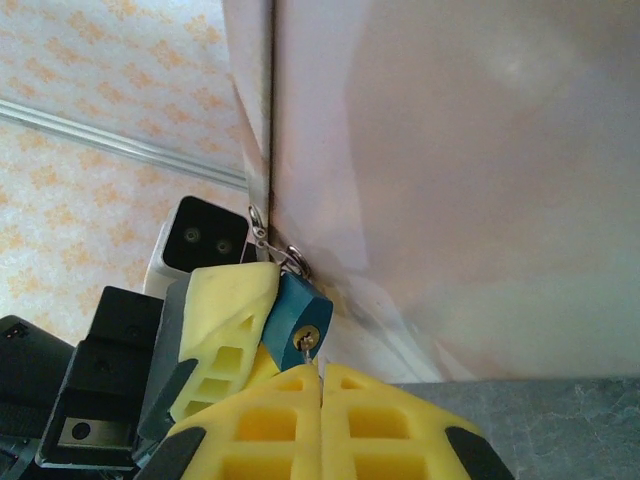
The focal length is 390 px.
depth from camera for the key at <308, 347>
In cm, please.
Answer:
11.2 cm
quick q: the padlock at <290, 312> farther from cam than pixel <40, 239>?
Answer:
No
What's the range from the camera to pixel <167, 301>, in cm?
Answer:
15.5 cm
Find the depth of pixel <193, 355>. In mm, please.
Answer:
120 mm
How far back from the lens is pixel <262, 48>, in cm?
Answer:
7.3 cm
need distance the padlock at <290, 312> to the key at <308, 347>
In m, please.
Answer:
0.011 m
